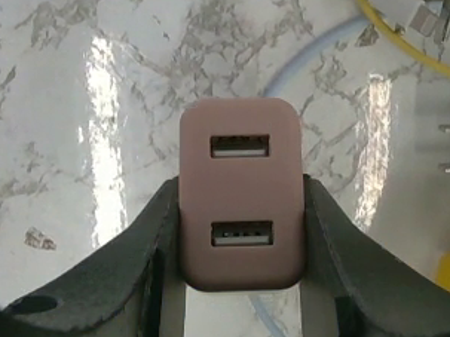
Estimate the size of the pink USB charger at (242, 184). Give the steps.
Real size ≈ 4.0 cm
Endpoints: (242, 98), (242, 290)
Apparent size = 290 − 98 = 192 px
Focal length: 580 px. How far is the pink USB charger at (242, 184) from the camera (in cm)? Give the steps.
Distance from the camera = focal length × real size ÷ apparent size = 580 × 4.0 ÷ 192 = 12.1 cm
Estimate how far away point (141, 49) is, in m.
0.184
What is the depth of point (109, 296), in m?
0.080
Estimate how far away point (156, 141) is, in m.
0.190
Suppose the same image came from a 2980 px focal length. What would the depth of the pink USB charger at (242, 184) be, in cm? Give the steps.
Distance from the camera = focal length × real size ÷ apparent size = 2980 × 4.0 ÷ 192 = 62.1 cm
